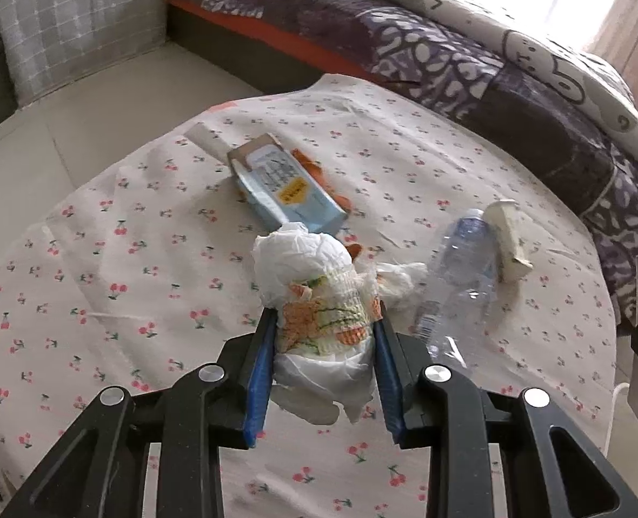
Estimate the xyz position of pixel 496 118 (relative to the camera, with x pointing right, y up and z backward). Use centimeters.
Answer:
(30.5, 23.5, -47.6)

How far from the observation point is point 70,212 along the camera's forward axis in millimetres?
264

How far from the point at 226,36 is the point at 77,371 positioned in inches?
39.21

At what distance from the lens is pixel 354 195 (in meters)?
0.341

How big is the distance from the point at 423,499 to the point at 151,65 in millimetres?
1321

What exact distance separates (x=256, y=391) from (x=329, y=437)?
17.1cm

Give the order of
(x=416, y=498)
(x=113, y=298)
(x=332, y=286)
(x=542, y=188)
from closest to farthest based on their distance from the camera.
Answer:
(x=332, y=286) → (x=416, y=498) → (x=113, y=298) → (x=542, y=188)

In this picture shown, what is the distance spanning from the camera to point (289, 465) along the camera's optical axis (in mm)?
200

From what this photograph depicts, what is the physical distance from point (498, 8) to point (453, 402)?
1715mm

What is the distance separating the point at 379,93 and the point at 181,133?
12.34 inches

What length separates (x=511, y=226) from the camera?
0.918ft

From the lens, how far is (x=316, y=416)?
10.5 centimetres

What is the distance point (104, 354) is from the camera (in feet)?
0.695

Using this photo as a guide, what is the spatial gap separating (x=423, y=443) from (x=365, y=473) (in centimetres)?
17.6

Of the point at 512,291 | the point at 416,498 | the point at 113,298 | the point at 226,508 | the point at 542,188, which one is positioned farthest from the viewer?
the point at 542,188

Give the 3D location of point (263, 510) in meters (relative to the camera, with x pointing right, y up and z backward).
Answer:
(-0.038, -0.173, -0.177)

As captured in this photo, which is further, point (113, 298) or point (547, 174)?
point (547, 174)

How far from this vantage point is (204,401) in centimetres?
6.9

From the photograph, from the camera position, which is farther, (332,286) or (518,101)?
(518,101)

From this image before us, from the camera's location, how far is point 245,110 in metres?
0.397

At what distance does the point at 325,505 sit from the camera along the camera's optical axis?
18.6cm

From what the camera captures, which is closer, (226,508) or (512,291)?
(226,508)

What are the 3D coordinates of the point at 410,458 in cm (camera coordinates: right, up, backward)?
(6.7, -15.3, -21.3)
